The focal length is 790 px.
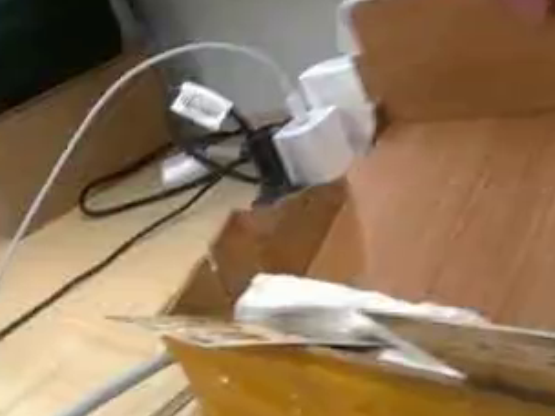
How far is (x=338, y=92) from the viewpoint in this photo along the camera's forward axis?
0.48 metres

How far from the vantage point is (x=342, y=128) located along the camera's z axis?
474 mm

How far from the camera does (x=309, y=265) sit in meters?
0.33

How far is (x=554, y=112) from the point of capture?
1.052 ft

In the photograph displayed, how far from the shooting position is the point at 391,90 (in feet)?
1.17

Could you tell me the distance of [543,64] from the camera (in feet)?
1.01
